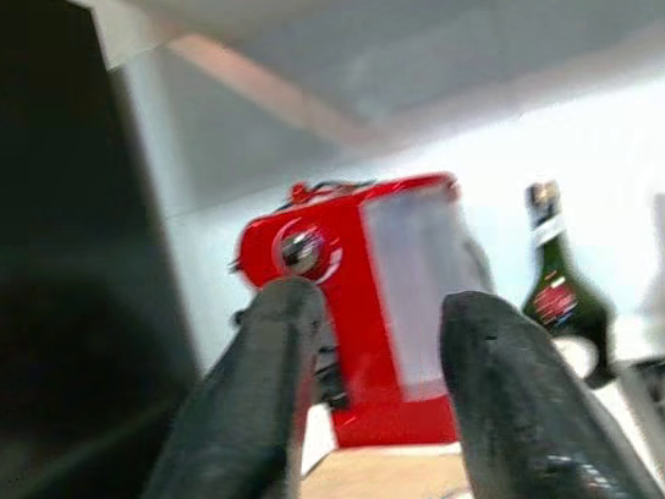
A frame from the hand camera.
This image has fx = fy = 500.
Of the spot at pixel (192,255) and the red machine at (377,301), nearest the camera position is the red machine at (377,301).
Looking through the camera, the spot at pixel (187,136) is about 84.8 cm away.
The estimated distance from the red machine at (377,301) to the spot at pixel (441,191) is 13.4 cm.
The spot at pixel (295,306) lies at roughly 8.3 cm from the camera.
The spot at pixel (190,297) has a depth from the camera of 88.4 cm.
